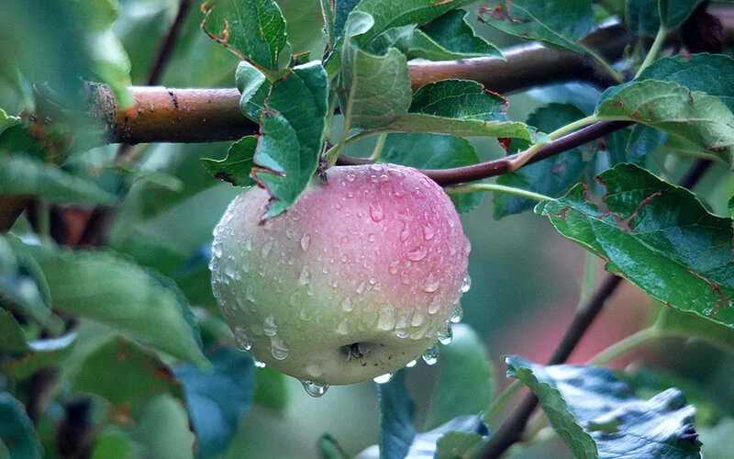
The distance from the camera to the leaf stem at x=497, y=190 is 38.8 cm.
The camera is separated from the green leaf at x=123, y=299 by 33.8 cm.
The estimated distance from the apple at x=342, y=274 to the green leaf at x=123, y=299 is 6.2 cm.
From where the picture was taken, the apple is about 33.8 cm away.
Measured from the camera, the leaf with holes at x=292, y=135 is 31.8 cm away.
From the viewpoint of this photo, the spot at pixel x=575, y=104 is 46.9 cm away.
